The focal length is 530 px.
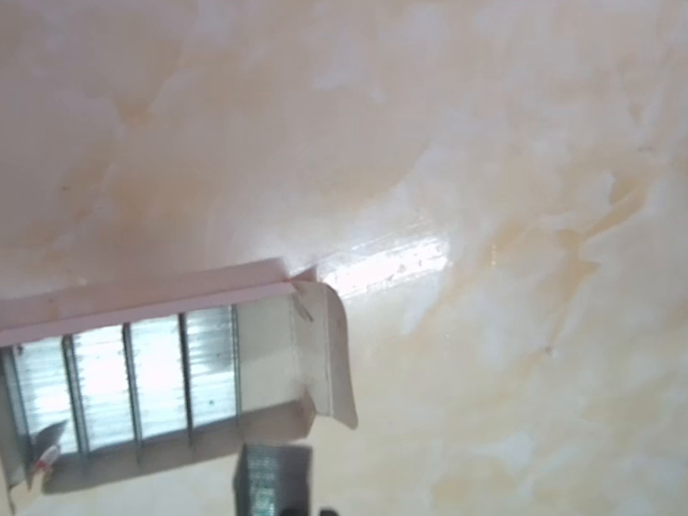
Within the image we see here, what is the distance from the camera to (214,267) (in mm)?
126

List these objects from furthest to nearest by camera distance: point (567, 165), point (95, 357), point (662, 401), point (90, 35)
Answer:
point (662, 401)
point (567, 165)
point (95, 357)
point (90, 35)

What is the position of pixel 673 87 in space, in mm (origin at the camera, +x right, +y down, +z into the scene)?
(87, -43, 147)

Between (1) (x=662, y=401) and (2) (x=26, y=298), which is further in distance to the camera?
(1) (x=662, y=401)

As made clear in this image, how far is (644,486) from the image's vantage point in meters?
0.205

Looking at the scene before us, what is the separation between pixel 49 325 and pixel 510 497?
0.500 feet

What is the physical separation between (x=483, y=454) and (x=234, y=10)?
0.142 meters

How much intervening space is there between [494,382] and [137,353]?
10.3 cm

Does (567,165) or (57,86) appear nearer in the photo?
(57,86)

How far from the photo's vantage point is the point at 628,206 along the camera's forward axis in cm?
15.7

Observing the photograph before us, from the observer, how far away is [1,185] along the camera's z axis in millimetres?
105

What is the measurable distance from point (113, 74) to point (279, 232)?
0.049 m

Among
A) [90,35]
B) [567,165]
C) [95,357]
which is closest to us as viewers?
[90,35]

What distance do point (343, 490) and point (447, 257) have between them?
0.073 meters

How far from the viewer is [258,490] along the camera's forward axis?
89 millimetres

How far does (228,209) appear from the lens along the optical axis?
122 millimetres

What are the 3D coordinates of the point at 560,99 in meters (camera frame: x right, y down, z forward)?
(0.054, -0.038, 0.138)

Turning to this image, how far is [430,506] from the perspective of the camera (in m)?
0.176

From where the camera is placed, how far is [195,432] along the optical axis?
137mm

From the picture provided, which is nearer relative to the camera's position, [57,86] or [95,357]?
[57,86]

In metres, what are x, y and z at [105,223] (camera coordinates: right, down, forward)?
(-0.053, -0.007, 0.114)

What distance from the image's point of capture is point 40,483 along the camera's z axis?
131mm
